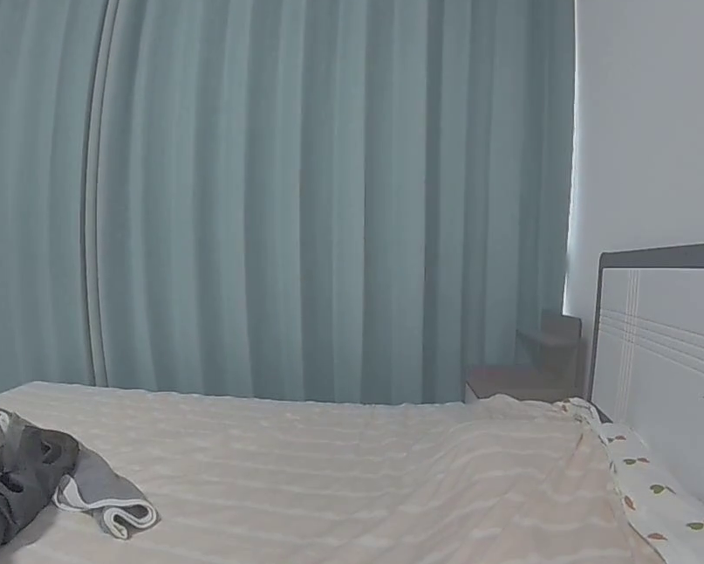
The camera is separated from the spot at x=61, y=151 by 5.4 feet.
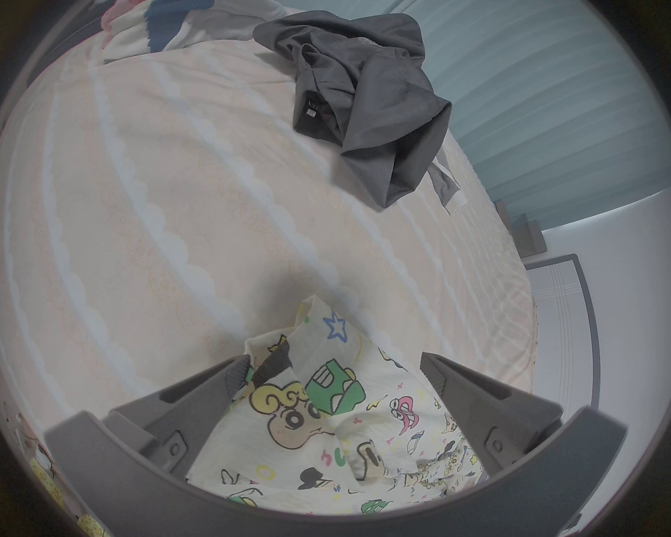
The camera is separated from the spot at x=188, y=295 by 0.3 feet.
